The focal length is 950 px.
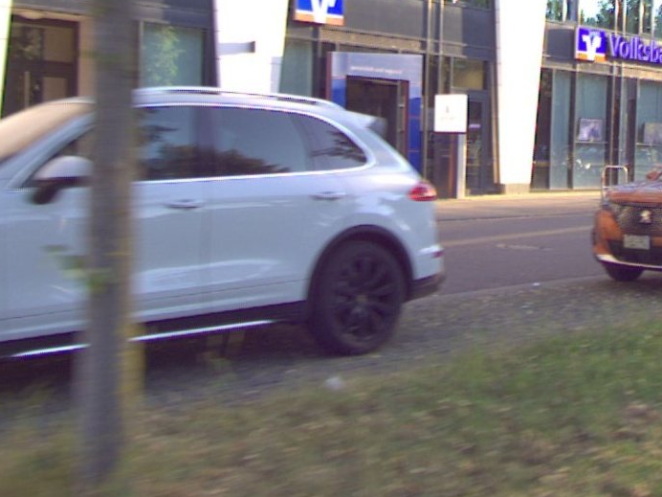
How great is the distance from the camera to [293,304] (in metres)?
6.09

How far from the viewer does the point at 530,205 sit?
19.0 meters

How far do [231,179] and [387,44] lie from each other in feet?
50.4

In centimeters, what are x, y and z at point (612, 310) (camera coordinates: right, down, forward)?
(234, 49, 772)

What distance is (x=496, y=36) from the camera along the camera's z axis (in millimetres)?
22618

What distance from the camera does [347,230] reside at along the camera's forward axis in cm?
626

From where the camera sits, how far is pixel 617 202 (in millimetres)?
9357

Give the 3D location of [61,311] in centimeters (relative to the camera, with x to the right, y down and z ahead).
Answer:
(-140, 31, 525)

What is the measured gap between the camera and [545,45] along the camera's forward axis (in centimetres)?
2374

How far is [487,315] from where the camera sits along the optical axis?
25.4 feet

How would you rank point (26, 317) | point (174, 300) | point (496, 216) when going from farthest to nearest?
point (496, 216)
point (174, 300)
point (26, 317)

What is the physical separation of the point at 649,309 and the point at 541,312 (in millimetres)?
932

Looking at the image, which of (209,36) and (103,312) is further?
(209,36)

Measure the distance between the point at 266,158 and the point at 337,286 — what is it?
933 millimetres

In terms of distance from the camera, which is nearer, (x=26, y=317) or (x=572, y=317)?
(x=26, y=317)

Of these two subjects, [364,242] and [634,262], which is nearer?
[364,242]

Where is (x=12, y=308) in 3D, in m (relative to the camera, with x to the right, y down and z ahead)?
(-1.60, 0.28, 5.08)

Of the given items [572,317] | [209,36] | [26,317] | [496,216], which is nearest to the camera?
[26,317]

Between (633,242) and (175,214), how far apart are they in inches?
215

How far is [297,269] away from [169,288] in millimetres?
869

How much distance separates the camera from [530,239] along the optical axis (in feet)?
44.8

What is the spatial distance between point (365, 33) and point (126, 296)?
15.7 metres

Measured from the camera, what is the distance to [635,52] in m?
25.8
